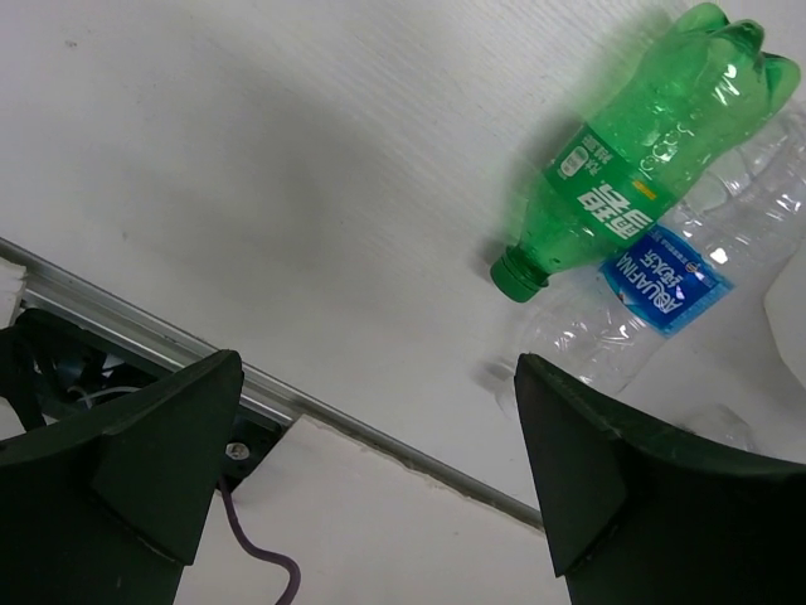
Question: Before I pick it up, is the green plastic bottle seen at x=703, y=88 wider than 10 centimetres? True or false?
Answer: false

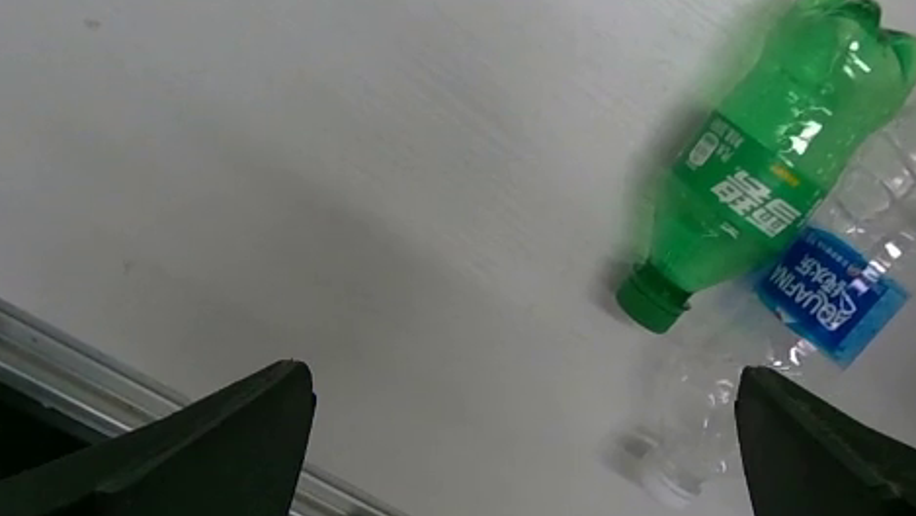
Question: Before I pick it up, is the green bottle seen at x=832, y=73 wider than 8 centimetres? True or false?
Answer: false

